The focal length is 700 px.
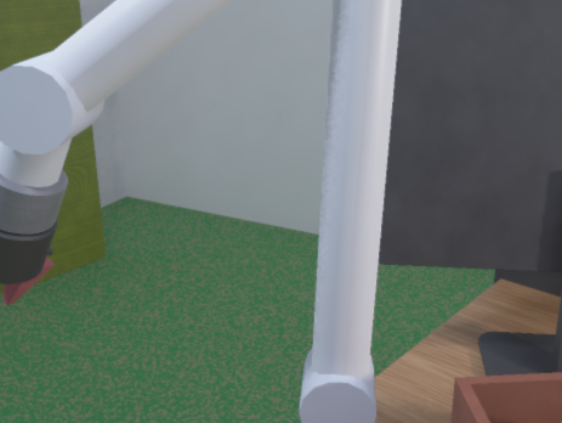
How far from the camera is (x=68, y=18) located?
269.9 centimetres

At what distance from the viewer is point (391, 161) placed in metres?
0.825

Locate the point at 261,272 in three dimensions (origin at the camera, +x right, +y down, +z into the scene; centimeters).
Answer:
(-8.0, 25.6, 293.8)

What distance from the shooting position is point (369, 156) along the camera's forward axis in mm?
587

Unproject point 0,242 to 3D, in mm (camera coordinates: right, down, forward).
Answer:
(-245, 27, 624)

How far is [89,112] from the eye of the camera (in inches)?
23.77

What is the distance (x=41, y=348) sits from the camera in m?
2.414

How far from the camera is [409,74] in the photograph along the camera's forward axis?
2.582 ft

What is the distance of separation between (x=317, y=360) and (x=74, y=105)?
321 millimetres

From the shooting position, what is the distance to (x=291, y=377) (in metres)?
2.229

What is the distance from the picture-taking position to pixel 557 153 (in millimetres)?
796

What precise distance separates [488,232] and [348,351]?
0.285m

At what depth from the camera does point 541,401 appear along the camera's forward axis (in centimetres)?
60.4

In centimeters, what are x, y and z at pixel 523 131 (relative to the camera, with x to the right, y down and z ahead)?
(27.8, -9.1, 79.3)
